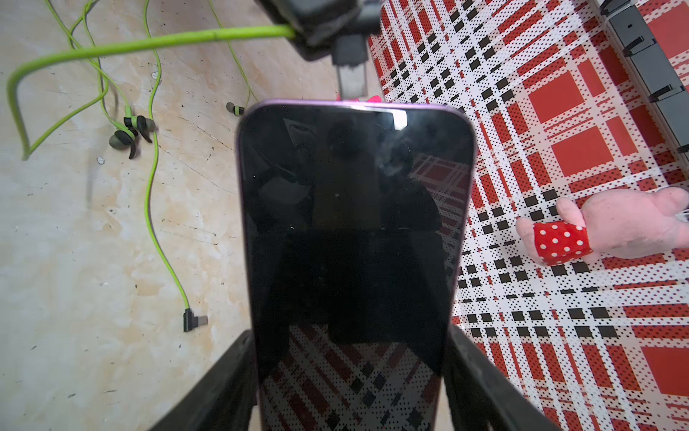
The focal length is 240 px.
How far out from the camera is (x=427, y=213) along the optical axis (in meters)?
0.078

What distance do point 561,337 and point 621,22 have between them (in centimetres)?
53.5

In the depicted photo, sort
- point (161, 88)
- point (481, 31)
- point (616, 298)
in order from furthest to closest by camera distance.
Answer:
point (481, 31)
point (616, 298)
point (161, 88)

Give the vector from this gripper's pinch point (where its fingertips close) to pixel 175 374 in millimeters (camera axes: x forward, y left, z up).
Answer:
(131, 162, -91)

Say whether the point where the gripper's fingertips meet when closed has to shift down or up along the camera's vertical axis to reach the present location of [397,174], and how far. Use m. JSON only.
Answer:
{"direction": "up", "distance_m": 0.061}

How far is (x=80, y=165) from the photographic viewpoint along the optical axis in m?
0.225

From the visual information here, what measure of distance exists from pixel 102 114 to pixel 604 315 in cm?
79.6

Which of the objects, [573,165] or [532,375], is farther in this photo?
[532,375]

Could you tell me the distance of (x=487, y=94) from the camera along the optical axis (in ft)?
1.904

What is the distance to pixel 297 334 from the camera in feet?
0.275

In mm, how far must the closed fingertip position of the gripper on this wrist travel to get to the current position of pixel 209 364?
228

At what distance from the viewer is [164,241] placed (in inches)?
9.92

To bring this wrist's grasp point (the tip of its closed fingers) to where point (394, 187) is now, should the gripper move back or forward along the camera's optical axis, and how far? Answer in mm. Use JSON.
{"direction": "back", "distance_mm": 20}

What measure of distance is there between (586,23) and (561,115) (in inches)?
6.15

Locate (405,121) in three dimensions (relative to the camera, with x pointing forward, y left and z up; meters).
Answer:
(0.072, -0.017, 0.025)

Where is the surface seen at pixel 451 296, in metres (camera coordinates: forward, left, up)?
(0.084, -0.036, -0.027)

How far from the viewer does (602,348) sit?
0.442 meters

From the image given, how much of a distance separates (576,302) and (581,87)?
38.7 centimetres

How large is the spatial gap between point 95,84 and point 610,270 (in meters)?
0.795

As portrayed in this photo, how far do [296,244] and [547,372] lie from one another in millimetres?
671

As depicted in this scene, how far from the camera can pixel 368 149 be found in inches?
2.86

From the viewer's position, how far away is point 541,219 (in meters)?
0.510

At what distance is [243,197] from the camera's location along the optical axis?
75mm

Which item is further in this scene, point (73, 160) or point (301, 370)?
point (73, 160)

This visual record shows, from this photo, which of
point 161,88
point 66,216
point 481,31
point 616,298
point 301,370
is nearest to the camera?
point 301,370

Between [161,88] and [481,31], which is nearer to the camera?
[161,88]

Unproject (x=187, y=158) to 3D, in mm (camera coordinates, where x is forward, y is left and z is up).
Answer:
(292, 194, 60)
